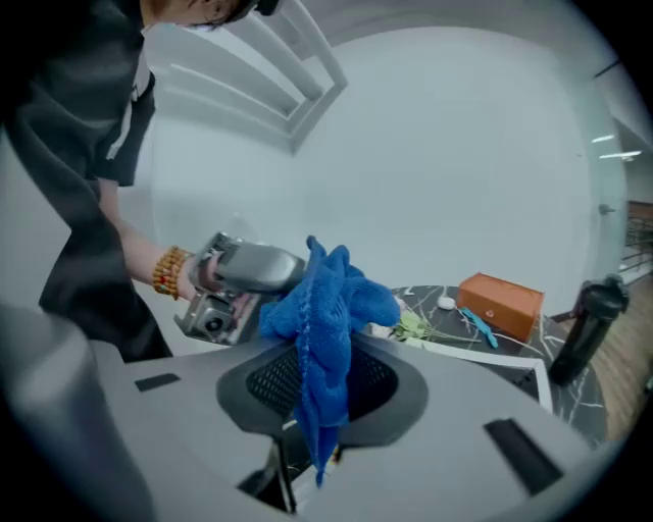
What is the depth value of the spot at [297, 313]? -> That's 8.7 cm.
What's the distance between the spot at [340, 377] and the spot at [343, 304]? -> 4.6 cm or so.
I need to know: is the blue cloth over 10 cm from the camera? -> No
